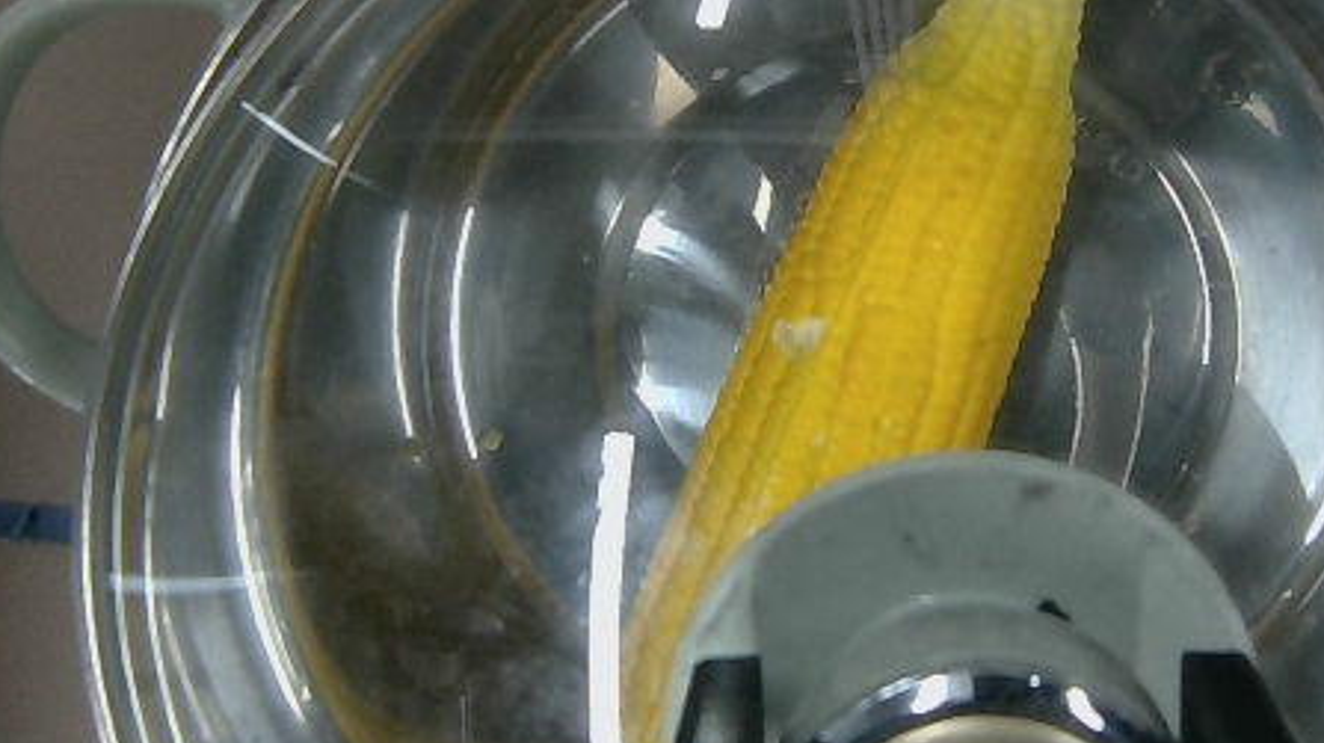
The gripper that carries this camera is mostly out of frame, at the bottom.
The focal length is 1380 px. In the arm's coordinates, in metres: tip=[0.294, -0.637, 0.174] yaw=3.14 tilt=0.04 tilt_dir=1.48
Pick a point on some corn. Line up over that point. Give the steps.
Corn: pixel (878, 350)
Going straight down, the gripper lands at: (969, 729)
Gap right in the picture ≈ -0.010 m
Gap up in the picture ≈ 0.026 m
Picture right, in the arm's axes = (cos(yaw), sin(yaw)) = (cos(3.14), sin(3.14)) = (-1.000, 0.002)
Picture up, in the arm's axes = (-sin(yaw), cos(yaw)) = (-0.002, -1.000)
Move = gap right · picture right + gap up · picture up = -0.010 · (-1.000, 0.002) + 0.026 · (-0.002, -1.000) = (0.010, -0.026) m
Target = tip + move = (0.294, -0.637) + (0.010, -0.026) = (0.304, -0.663) m
Length of the move = √(0.010² + (-0.026)²) = 0.028 m
Already lined up (within 0.02 m)? 0.028 ≥ 0.02, so no
